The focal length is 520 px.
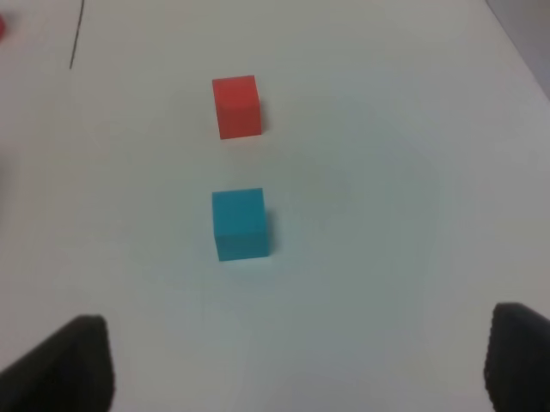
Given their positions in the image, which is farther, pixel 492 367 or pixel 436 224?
pixel 436 224

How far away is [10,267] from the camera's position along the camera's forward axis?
0.426 meters

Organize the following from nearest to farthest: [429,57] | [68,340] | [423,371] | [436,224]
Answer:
[68,340]
[423,371]
[436,224]
[429,57]

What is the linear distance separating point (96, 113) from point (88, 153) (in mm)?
56

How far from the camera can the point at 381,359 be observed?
381 mm

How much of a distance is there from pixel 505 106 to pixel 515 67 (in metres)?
0.070

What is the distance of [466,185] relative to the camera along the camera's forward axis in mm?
484

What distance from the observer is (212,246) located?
1.442 feet

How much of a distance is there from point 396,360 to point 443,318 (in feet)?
0.173

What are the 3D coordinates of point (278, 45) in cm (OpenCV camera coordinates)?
(0.1, -18.8, 61.4)

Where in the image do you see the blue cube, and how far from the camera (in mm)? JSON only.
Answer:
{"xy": [241, 222], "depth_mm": 397}

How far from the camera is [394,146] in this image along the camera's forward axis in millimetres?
514

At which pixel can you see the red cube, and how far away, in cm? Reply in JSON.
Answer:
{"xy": [236, 105], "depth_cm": 48.2}

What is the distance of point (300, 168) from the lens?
0.496 m

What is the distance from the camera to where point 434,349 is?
1.267 feet

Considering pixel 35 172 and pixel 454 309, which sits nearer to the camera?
pixel 454 309

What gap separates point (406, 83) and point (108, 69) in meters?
0.327

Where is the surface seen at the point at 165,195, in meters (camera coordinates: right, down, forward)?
(-0.101, -0.010, 0.473)

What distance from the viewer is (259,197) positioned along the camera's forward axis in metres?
0.411
